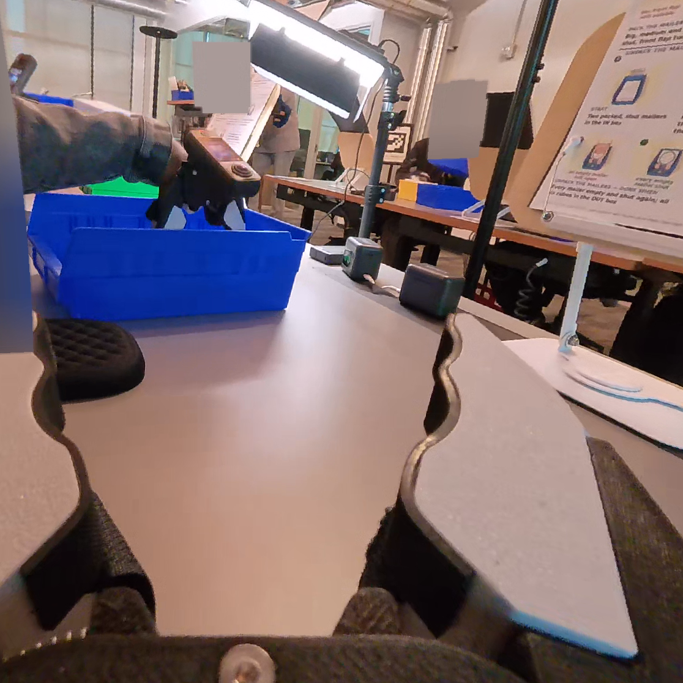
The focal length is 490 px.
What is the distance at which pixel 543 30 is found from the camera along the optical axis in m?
1.600

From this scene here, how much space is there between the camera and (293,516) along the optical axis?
28.6cm

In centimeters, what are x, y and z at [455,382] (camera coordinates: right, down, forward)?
(2.0, 0.8, 10.3)

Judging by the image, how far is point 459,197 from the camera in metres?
2.556

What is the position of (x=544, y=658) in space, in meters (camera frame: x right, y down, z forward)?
(0.022, 0.036, 0.061)

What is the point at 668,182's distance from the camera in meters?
0.528

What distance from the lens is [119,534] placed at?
0.235 metres

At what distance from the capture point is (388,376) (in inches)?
19.84

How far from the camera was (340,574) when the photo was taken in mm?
256

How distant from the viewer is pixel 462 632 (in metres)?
0.070

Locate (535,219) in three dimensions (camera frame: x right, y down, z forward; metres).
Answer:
(0.208, -0.138, 0.616)

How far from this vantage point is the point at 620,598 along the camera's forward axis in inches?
2.74

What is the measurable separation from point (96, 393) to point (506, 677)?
357 mm
